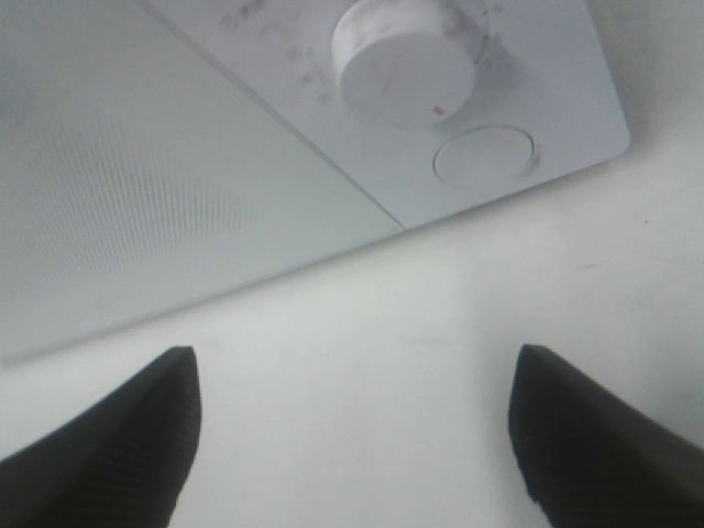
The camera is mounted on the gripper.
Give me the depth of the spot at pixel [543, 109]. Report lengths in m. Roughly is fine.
Roughly 0.18 m from the viewpoint.
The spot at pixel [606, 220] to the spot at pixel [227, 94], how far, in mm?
Roughly 148 mm in a straight line.
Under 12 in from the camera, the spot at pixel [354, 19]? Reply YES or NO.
YES.
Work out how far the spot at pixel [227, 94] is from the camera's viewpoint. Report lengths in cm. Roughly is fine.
17 cm or so.
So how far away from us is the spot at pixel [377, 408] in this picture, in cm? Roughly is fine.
Around 23 cm.
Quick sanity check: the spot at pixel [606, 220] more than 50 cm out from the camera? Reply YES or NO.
NO.
